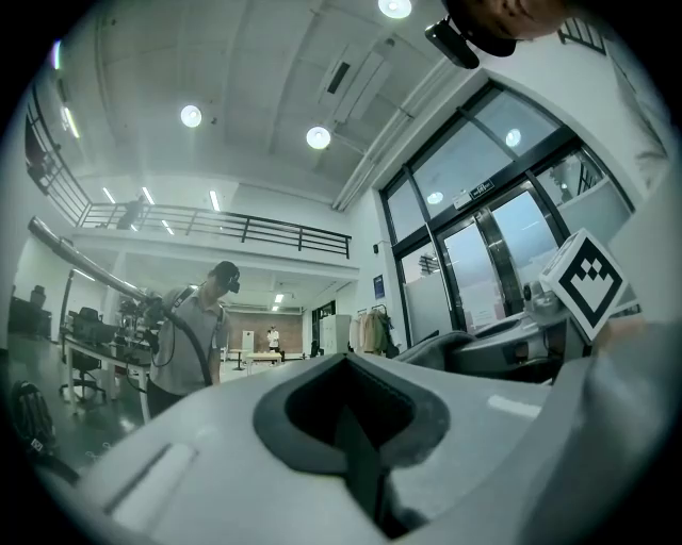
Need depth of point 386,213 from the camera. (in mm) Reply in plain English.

In this image, the depth of point 386,213 is roughly 3476 mm.

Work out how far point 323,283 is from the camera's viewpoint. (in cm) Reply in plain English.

Point 323,283 has a depth from the camera of 451.4 cm.

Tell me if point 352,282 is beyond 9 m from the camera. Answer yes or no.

No

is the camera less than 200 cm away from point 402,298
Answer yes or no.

No

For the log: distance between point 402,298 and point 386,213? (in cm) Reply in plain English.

Taking depth into account, point 402,298 and point 386,213 are 195.8 cm apart.

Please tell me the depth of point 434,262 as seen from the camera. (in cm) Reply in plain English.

The estimated depth of point 434,262 from the camera is 236.0 cm.

